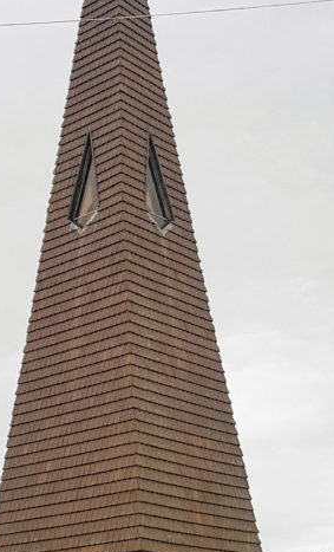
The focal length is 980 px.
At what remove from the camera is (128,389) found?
19.7 meters

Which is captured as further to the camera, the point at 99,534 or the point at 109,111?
the point at 109,111

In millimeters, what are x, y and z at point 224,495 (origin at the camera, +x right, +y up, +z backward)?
(1226, -4657, -20974)

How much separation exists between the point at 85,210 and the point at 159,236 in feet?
6.42

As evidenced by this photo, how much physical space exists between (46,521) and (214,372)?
16.9 ft

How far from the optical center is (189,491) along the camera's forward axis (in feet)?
65.5

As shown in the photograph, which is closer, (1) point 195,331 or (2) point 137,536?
(2) point 137,536

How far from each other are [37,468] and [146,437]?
2.90 meters

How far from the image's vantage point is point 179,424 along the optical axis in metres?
20.6

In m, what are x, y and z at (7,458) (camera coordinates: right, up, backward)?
(-3.51, -4.01, -21.77)

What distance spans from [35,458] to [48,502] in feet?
3.86

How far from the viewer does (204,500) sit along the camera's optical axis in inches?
797

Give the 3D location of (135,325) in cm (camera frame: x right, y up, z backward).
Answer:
(-67, -103, -2057)

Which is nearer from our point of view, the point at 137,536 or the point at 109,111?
the point at 137,536

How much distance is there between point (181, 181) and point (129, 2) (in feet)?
16.2

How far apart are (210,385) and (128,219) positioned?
4.19 m

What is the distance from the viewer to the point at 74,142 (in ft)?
79.8

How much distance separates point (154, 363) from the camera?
20.7 meters

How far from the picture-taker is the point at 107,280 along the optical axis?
21473mm

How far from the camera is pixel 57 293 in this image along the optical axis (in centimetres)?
2276

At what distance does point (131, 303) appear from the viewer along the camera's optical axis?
68.1 ft
